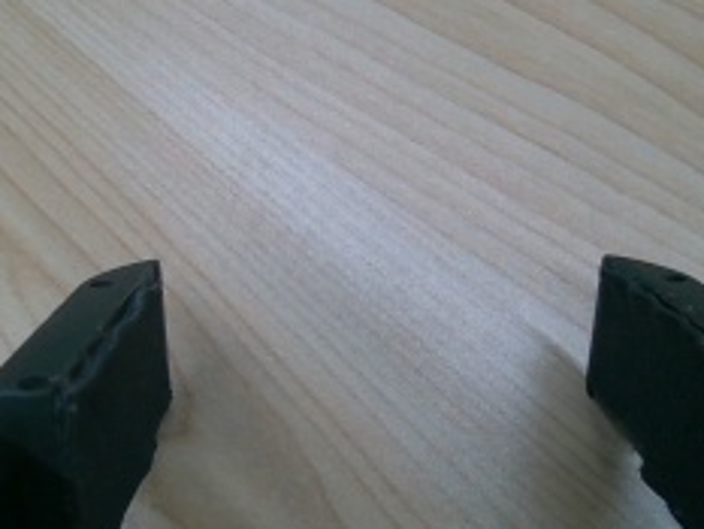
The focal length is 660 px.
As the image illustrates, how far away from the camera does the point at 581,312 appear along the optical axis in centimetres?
11.6

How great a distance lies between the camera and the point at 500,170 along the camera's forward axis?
5.11 inches

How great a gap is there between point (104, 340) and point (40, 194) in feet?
0.218

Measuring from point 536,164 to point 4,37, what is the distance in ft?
0.392

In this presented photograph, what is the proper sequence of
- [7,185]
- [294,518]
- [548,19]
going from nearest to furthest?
[294,518] < [7,185] < [548,19]

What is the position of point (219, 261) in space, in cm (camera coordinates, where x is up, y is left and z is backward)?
(0.1, 2.4, -11.8)

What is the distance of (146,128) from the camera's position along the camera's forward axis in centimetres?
13.2

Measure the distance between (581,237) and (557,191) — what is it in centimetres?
1.1

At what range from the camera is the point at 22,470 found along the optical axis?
0.197 feet

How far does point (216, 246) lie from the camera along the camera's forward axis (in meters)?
0.119

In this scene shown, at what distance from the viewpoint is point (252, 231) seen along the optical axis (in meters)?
0.121

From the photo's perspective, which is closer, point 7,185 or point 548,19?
point 7,185

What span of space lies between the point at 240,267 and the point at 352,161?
31 mm

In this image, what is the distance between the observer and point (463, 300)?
11.6 centimetres

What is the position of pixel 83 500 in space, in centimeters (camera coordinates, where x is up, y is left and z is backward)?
(-2.3, 2.6, -6.2)

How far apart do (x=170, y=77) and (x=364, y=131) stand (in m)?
0.044

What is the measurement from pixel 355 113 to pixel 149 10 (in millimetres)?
56

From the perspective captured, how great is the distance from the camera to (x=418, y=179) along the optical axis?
12.8 cm

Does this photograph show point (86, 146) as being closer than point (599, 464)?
No

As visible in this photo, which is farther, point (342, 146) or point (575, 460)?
point (342, 146)

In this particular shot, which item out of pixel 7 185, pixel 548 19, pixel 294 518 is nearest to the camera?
pixel 294 518

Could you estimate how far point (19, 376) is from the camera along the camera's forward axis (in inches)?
2.40

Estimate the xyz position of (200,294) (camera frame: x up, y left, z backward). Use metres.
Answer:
(-0.005, 0.027, -0.114)
